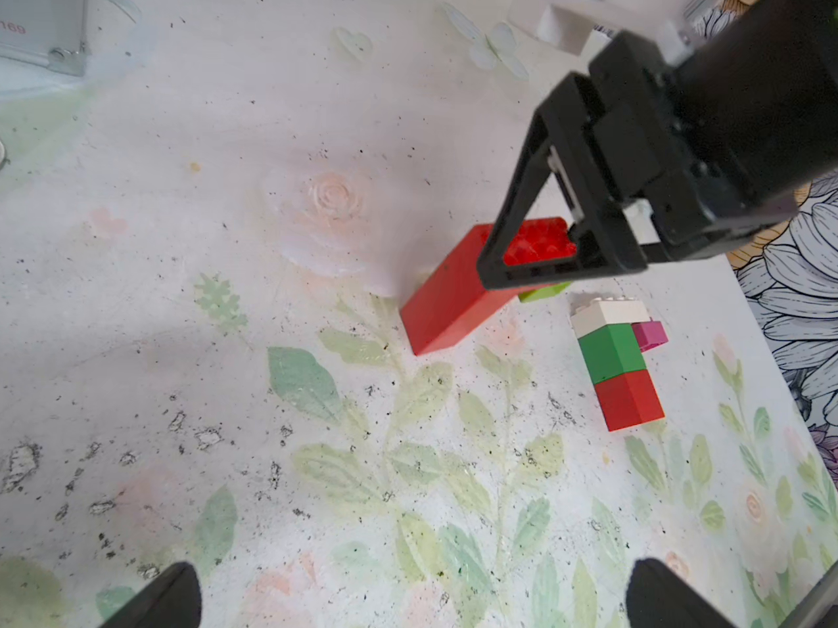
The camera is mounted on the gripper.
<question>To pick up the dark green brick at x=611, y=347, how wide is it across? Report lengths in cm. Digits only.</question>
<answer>4.3</answer>
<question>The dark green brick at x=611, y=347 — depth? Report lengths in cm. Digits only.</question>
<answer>36.0</answer>
